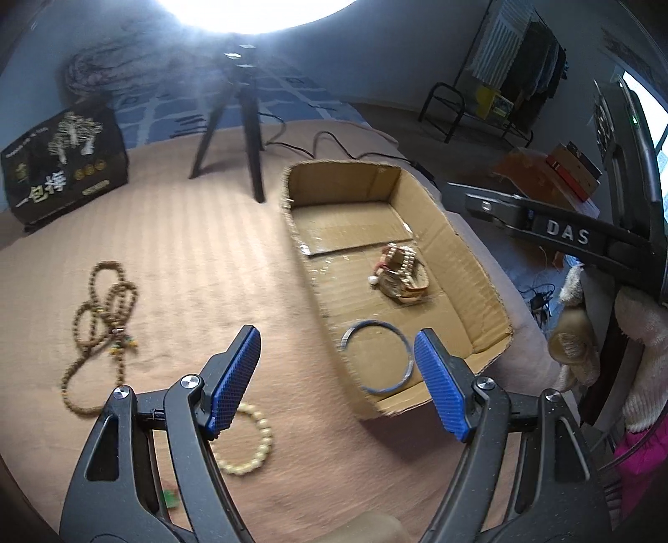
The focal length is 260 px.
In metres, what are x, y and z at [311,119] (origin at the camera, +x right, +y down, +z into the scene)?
(-0.053, -0.332, 0.525)

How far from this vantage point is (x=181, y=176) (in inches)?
12.41

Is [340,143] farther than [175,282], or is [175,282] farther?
[340,143]

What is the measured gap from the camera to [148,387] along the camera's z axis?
15.8 cm

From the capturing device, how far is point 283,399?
0.19m

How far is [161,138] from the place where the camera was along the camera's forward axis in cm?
38.6

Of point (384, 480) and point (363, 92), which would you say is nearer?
point (384, 480)

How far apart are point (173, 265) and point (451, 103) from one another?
196.9 centimetres

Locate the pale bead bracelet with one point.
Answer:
(251, 443)

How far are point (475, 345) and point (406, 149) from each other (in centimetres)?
127.0

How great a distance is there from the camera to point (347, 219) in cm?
31.7

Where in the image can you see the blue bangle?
[378,355]

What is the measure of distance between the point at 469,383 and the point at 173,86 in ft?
3.28

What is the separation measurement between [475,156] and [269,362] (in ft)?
6.27

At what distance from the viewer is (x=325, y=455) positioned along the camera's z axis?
6.50 inches

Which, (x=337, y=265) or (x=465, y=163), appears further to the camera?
(x=465, y=163)

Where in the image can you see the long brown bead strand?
(102,318)

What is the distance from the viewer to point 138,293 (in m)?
0.20

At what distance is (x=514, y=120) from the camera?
5.440ft

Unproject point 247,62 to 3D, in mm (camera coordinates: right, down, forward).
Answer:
(-100, -231, 215)

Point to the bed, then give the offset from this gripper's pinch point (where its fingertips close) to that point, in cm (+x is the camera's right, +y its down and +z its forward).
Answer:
(175,259), offset (-17.0, -3.9, 10.7)
